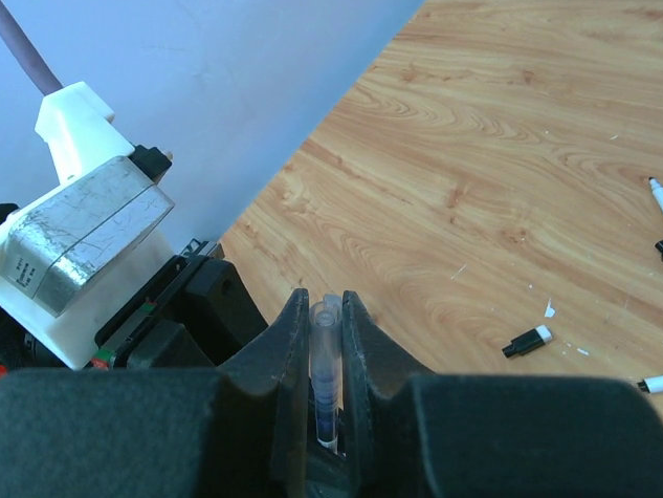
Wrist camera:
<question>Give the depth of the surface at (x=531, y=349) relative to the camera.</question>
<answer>about 34.4 cm</answer>
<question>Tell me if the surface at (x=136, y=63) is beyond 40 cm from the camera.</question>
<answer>yes</answer>
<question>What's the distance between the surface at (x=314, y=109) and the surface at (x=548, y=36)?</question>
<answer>about 39.0 cm</answer>
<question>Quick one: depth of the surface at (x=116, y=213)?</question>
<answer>about 11.7 cm</answer>
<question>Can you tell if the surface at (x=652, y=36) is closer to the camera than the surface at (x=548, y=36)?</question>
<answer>yes</answer>
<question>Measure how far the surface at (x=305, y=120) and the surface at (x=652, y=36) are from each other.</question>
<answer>about 50.5 cm</answer>
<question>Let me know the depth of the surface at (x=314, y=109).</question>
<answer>about 75.2 cm</answer>
